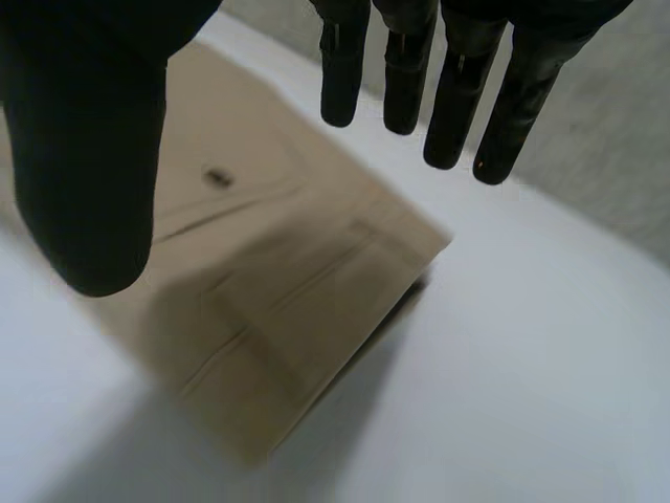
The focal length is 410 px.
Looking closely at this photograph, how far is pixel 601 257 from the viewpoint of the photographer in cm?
54.6

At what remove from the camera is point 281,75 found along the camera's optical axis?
23.67 inches

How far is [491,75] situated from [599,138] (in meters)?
0.175

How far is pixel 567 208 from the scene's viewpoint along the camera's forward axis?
62.6 centimetres

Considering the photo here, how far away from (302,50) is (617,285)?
58.0cm

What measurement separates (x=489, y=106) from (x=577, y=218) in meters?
0.212

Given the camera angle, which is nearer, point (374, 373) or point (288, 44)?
point (374, 373)

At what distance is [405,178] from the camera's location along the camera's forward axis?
0.502 meters

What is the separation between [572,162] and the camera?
0.601 m

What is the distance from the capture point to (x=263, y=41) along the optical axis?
0.676 metres

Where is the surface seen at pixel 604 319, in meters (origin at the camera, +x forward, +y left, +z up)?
(0.445, -0.297, -0.077)

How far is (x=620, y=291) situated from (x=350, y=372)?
398 millimetres

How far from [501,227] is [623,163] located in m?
0.238

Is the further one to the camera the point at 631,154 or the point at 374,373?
the point at 631,154

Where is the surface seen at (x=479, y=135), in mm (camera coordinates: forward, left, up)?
(631, -228, 172)

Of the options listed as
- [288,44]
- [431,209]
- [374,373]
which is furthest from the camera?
[288,44]

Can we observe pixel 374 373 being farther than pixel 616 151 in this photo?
No

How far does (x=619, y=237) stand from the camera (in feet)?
2.019

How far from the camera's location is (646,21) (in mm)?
504

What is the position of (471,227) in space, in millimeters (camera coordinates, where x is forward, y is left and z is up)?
(472, -161, 23)

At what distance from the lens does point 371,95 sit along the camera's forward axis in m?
0.664

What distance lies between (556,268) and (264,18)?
59.3cm

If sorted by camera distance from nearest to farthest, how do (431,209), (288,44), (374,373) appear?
(374,373), (431,209), (288,44)
